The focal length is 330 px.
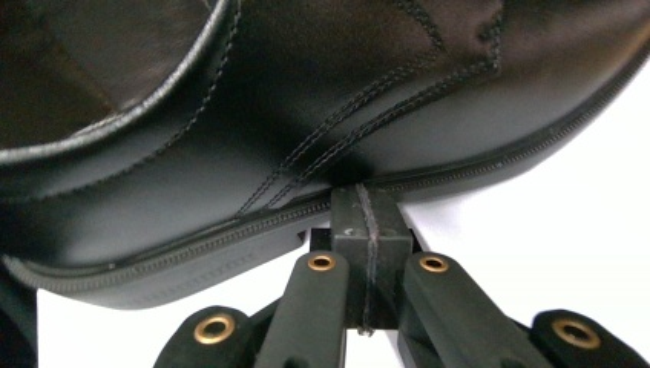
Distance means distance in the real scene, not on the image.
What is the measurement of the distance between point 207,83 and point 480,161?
0.100m

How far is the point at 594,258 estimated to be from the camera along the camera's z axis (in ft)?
0.377

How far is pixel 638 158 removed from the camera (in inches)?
5.01

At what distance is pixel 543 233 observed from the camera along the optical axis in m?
0.120

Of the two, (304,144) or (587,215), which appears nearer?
(304,144)

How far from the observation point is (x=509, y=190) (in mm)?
130

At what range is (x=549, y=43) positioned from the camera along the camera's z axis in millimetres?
98

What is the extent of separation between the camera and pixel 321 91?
8.0cm

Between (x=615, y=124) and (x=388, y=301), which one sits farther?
(x=615, y=124)

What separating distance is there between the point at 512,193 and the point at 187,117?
119 millimetres

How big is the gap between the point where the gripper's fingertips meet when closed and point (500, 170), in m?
0.060

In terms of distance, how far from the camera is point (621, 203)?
12.2 centimetres

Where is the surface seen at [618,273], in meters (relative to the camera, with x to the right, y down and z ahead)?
(0.099, 0.030, 0.112)

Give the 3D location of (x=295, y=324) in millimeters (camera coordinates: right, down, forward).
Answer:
(-5, 23, 55)

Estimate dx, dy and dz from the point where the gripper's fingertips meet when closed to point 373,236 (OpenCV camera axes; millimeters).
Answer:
(2, 5, -38)

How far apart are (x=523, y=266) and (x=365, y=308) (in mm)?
70

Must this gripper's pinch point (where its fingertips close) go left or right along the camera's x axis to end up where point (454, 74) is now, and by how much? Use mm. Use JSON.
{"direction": "right", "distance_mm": 26}

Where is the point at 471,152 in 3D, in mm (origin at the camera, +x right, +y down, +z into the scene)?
(53, -11, 120)

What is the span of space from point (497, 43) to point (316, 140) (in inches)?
2.18

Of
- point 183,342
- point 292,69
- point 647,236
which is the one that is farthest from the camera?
point 647,236

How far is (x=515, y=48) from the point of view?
0.093 metres

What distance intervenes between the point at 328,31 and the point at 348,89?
0.015 m

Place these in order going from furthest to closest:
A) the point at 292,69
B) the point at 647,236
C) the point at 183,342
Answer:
1. the point at 647,236
2. the point at 292,69
3. the point at 183,342

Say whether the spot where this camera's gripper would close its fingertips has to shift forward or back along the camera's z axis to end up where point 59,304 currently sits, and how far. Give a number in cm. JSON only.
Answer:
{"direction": "forward", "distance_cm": 2.6}

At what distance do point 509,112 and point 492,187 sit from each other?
0.112ft

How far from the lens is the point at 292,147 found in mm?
90
